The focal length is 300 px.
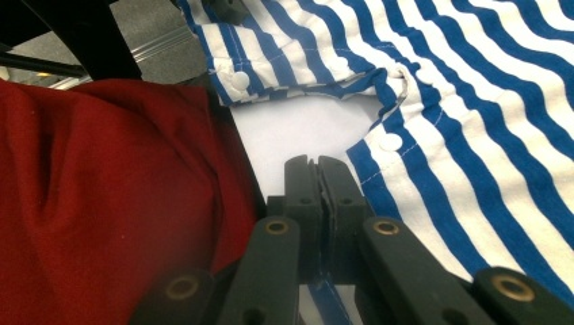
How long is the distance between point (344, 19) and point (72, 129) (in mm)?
195

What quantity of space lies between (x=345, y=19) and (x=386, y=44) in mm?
26

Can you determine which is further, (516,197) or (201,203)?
(201,203)

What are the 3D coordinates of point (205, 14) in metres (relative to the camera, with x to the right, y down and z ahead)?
(-0.049, -0.088, 0.175)

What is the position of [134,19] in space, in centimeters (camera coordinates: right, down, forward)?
(-73.8, -69.1, 141.9)

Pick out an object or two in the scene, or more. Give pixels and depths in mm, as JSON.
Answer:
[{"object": "hem", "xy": [378, 183], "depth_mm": 114}, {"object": "white snap button", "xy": [390, 141], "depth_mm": 128}]

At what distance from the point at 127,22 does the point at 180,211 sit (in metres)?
1.583

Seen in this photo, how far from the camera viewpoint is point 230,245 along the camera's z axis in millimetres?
190

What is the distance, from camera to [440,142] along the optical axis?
0.121 m

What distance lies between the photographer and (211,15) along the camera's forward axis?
0.573ft

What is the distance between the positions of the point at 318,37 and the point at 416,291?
0.140m

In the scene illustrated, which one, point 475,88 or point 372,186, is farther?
point 475,88

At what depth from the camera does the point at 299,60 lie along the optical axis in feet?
0.510

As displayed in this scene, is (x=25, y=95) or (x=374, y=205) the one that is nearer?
(x=374, y=205)

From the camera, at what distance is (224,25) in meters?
0.173

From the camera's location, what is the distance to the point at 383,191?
114 millimetres

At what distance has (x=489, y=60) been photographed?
5.56 inches

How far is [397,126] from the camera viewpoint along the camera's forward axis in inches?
5.17
